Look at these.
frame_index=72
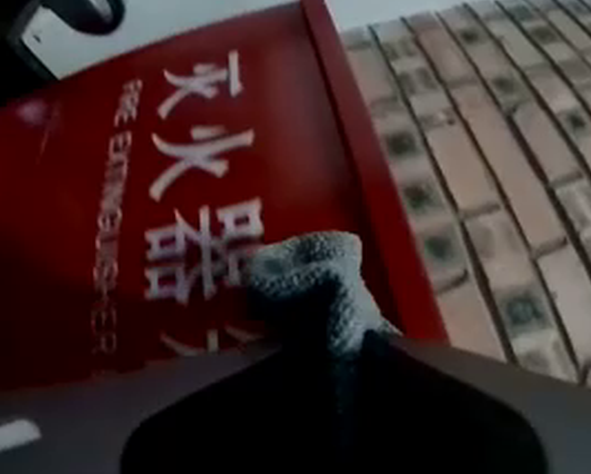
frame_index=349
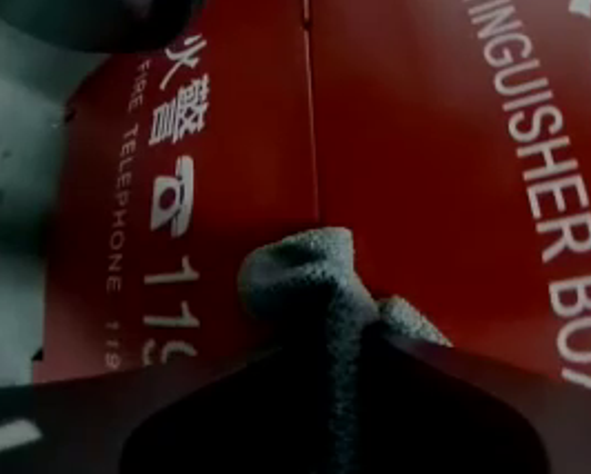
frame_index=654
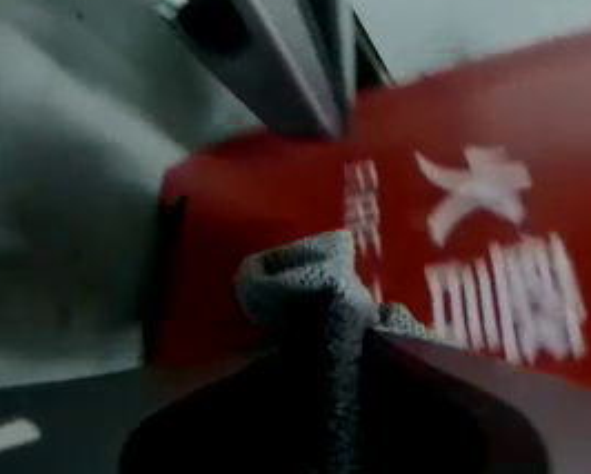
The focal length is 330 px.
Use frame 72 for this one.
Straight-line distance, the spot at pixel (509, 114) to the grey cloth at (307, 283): 39.4 centimeters.
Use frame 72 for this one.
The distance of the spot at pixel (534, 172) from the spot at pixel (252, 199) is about 33.4 centimeters.
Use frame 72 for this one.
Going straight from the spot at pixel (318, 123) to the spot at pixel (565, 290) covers 30.1 centimeters.
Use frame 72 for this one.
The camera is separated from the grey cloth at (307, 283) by 10.9 centimeters.
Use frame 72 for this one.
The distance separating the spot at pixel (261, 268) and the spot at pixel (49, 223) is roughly 17.3 centimeters.
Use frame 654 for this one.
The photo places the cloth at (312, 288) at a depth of 10.9 centimeters.
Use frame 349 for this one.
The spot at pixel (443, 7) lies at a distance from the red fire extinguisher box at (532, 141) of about 6.8 centimeters.
